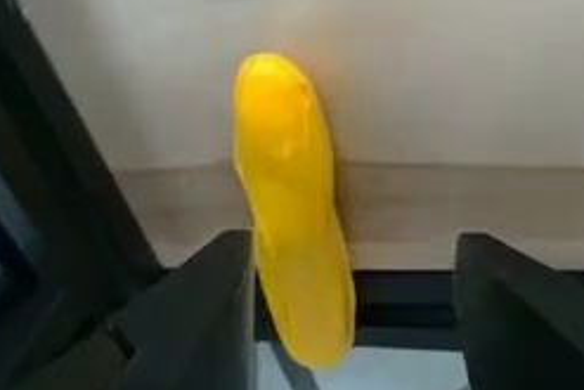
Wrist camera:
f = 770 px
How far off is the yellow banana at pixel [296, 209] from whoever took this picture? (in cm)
12.1 centimetres.
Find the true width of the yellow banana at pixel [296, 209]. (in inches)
0.6 inches.
